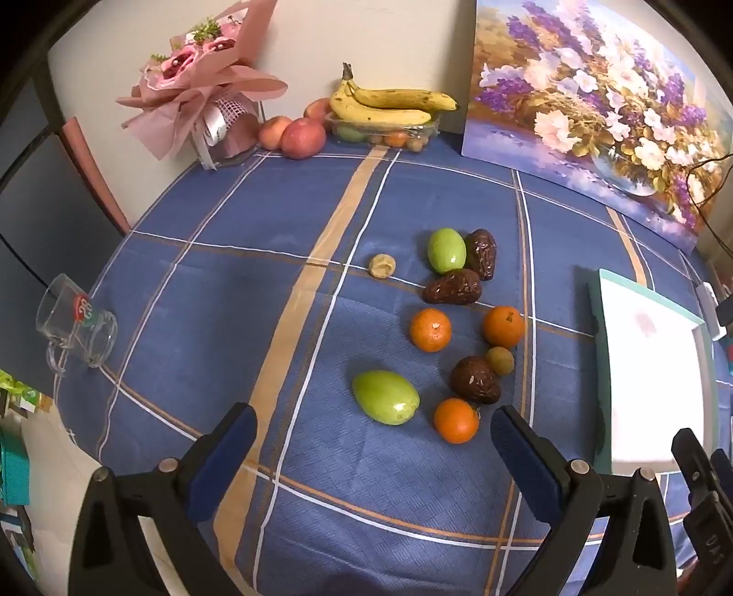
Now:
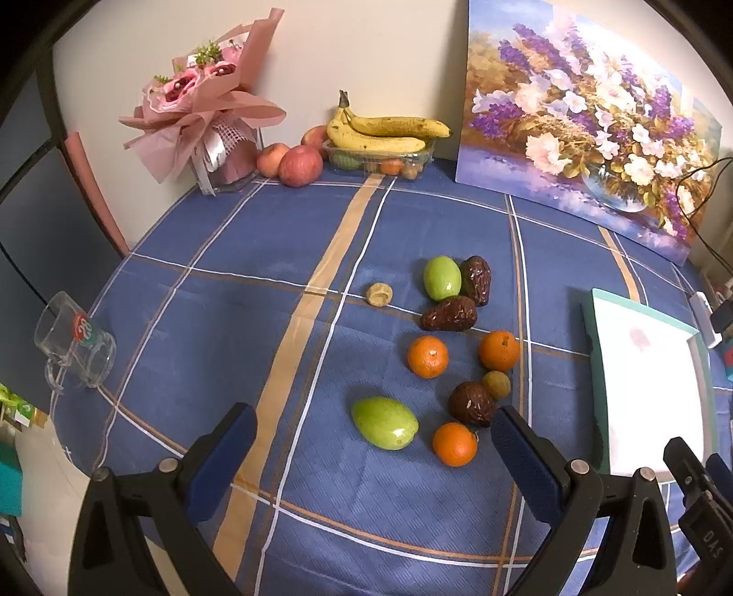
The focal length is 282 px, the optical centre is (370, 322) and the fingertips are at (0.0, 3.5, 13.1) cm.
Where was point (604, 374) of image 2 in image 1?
[609, 357]
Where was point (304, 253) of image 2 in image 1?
[306, 226]
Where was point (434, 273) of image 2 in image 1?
[439, 245]
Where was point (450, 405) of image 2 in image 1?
[452, 381]
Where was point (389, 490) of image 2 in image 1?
[389, 467]
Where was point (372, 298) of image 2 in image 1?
[375, 269]
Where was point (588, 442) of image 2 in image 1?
[590, 423]
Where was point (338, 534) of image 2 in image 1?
[337, 511]
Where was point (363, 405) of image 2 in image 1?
[364, 378]
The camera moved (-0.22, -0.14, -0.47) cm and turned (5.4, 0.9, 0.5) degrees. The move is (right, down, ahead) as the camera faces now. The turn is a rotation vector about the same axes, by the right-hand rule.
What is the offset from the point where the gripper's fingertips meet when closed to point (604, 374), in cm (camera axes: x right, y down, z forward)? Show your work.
Match in image 1: (609, 357)
Lens distortion: too large to triangulate
Estimated depth ≈ 20.3 cm
Right of the camera ≈ 23.0 cm
Down from the camera ≈ 5.1 cm
From the fingertips = (right, down, depth) - fingertips = (23.0, 5.1, 20.3) - (0.0, 3.5, 13.1) = (23.0, 1.6, 7.2) cm
Would the fingertips close on that exact spot? no
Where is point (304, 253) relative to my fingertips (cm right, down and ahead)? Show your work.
Match in image 1: (306, 226)
Lens distortion: small
With the camera's turn undone = (306, 226) rotated by (-5.4, -0.9, -0.5) degrees = (302, 255)
Disparity in x = 302 - 304 = -2 px, too small to triangulate
Estimated depth ≈ 33.8 cm
Right of the camera ≈ -8.3 cm
Down from the camera ≈ -8.6 cm
From the fingertips = (right, down, depth) - fingertips = (-8.3, -8.6, 33.8) - (0.0, 3.5, 13.1) = (-8.3, -12.1, 20.7) cm
Would the fingertips close on that exact spot? no
